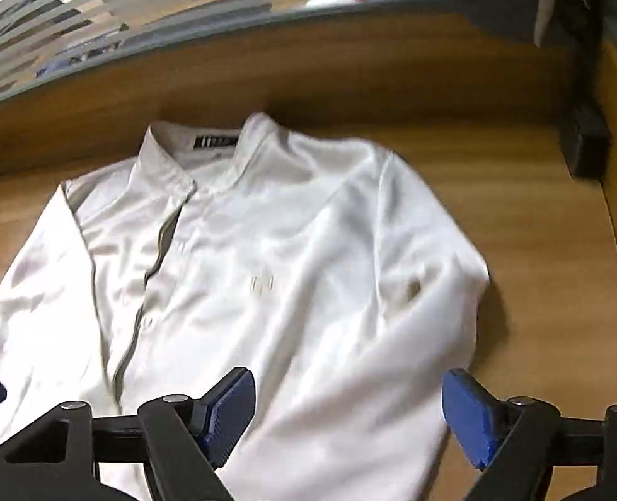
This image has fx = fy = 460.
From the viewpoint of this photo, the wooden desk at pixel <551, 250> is 13.6 inches away.
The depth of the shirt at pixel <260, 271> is 15.8 inches.
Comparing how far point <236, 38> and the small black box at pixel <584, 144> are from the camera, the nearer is the small black box at pixel <584, 144>.
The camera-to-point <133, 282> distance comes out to 17.4 inches.
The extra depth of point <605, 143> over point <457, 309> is 2.9 inches.
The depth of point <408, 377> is 10.7 inches.
